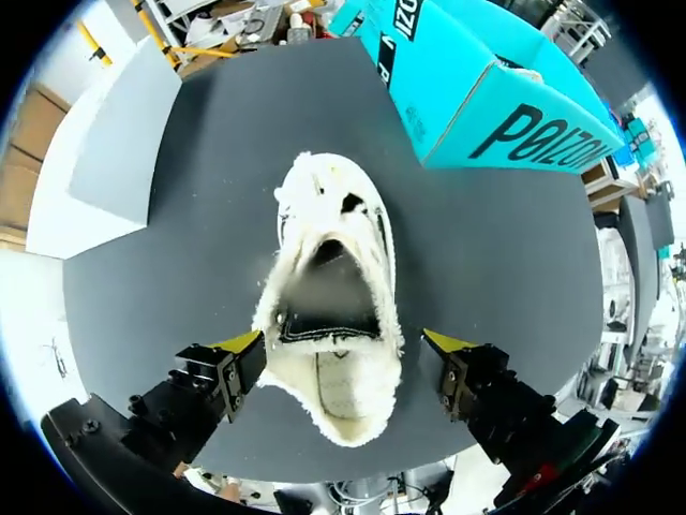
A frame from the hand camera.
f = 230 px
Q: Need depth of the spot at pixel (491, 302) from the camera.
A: around 0.21 metres
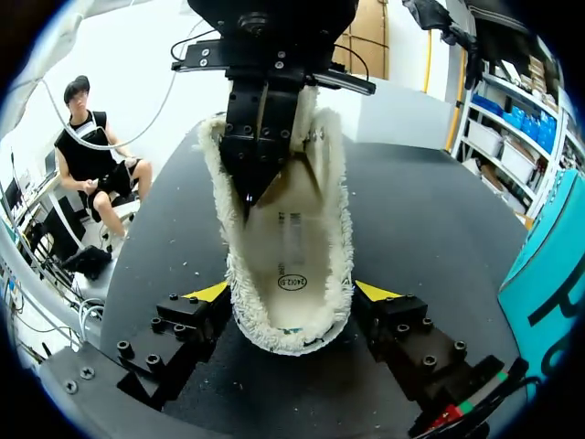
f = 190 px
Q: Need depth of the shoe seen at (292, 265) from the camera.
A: around 0.12 metres
